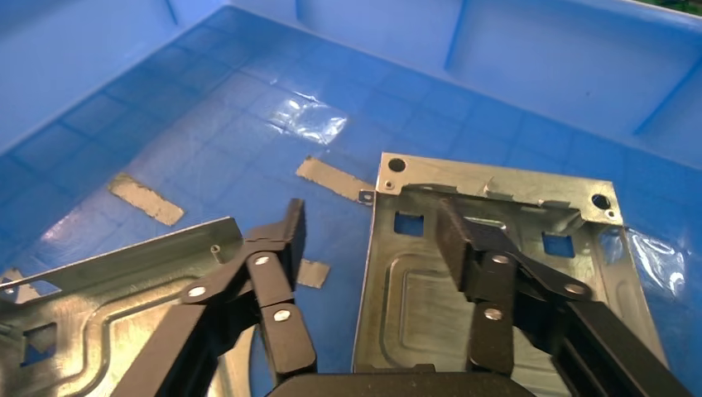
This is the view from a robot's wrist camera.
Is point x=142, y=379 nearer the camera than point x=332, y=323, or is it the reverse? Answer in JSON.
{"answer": "point x=142, y=379"}
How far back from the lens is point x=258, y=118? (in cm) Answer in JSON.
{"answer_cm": 28}
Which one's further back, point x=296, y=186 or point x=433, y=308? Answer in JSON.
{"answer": "point x=296, y=186"}
